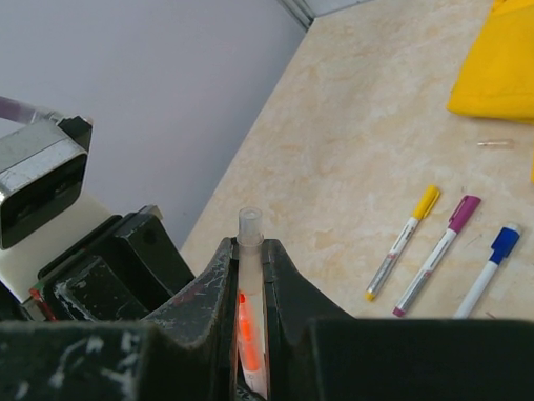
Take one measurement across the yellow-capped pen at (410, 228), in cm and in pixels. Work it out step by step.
Real size ≈ 13.9 cm
Edge pixels: (368, 300), (436, 187)
Size in the image = √((436 − 368)² + (300 − 187)²) = 132 px
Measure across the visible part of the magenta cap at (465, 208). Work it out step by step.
Real size ≈ 4.0 cm
Edge pixels: (452, 230), (474, 195)
Size in the image = √((474 − 452)² + (230 − 195)²) = 41 px
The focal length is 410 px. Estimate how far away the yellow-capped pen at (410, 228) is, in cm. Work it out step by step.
Depth = focal length × real size / size in the image = 410 × 13.9 / 132 = 43.2 cm
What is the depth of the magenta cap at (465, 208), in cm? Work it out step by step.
Depth = focal length × real size / size in the image = 410 × 4.0 / 41 = 40.0 cm
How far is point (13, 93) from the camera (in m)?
0.637
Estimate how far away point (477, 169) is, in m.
0.423
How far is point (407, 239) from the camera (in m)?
0.435
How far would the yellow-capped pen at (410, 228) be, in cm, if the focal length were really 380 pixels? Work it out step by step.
Depth = focal length × real size / size in the image = 380 × 13.9 / 132 = 40.0 cm
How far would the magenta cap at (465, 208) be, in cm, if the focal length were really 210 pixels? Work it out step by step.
Depth = focal length × real size / size in the image = 210 × 4.0 / 41 = 20.5 cm
